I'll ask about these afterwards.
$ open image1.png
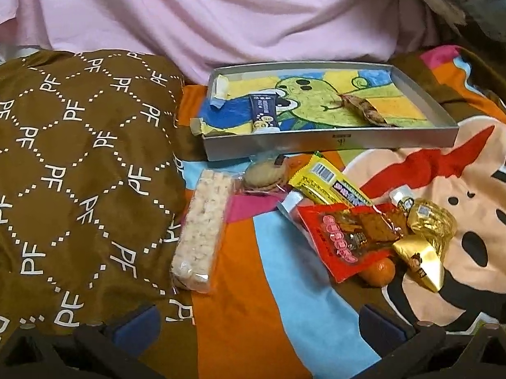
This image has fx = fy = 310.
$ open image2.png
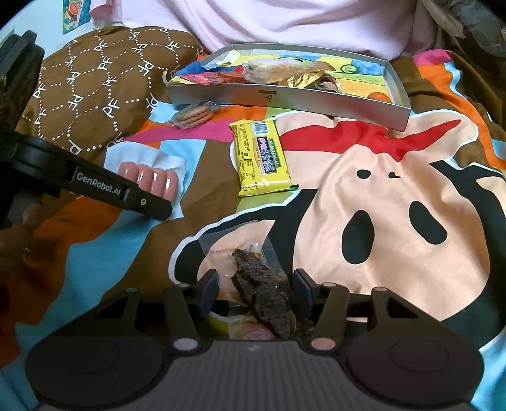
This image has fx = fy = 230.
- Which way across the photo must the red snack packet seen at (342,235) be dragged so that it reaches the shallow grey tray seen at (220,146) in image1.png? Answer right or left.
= left
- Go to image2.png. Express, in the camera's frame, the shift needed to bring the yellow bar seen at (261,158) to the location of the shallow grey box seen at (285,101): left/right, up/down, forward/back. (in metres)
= 0.031 right, 0.085 up and 0.029 forward
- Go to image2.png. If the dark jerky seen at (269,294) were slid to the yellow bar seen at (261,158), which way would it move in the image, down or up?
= up
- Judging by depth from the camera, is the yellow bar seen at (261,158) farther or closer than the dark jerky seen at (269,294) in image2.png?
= farther
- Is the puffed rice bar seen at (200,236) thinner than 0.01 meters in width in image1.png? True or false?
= false
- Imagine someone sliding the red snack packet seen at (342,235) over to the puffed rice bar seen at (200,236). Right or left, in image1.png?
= left
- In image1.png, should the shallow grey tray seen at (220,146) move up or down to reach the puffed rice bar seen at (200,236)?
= down
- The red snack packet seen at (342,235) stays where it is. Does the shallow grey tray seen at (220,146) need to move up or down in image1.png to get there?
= down
